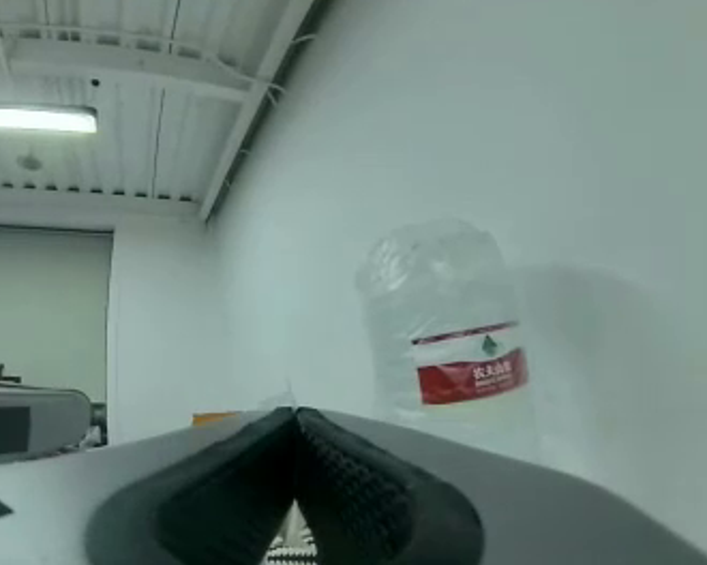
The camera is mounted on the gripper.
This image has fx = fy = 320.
**Question:** Where along the depth axis is the point at (71, 326), counting from the camera? A rough figure will do.
**Answer:** 8 feet

**Question:** From this vantage point, how far off is the point at (221, 360)? A rough figure will do.
**Answer:** 9 feet

**Question:** What is the depth value of the point at (352, 78)? A rough figure will do.
**Answer:** 4 feet

**Question:** Along the viewing direction, how far away is the point at (335, 394)? A rough figure will do.
**Answer:** 4 feet

**Question:** Which has the larger distance to the camera, the point at (316, 394) or the point at (99, 180)?
**Answer:** the point at (99, 180)

**Question:** In this picture, how far from the camera is the point at (176, 403)? A rough figure will do.
**Answer:** 9 feet

